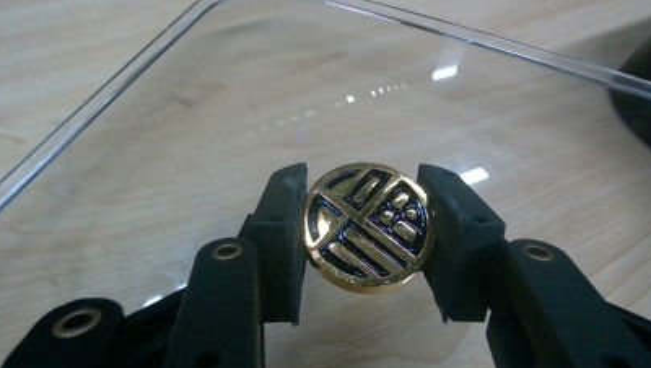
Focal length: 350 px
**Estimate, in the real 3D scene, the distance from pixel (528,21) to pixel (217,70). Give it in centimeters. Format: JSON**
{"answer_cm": 19.7}

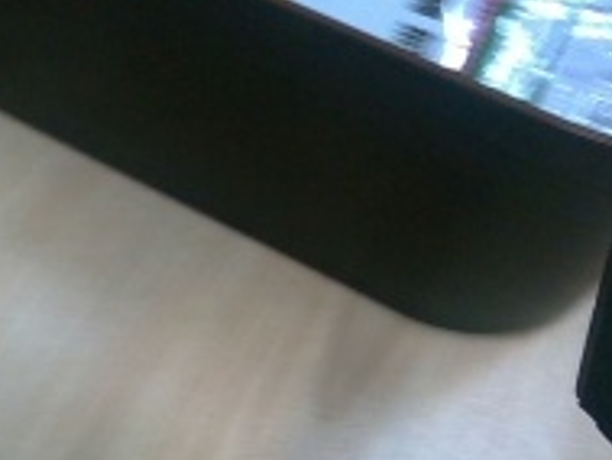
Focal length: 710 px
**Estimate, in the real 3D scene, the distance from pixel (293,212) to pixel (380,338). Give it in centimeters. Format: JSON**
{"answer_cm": 3.5}

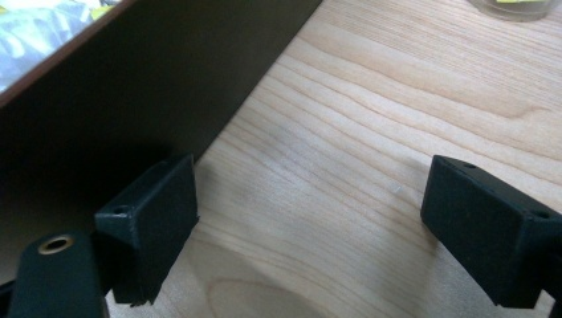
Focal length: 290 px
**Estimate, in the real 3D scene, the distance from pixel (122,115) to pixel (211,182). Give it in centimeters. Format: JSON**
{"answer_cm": 4.5}

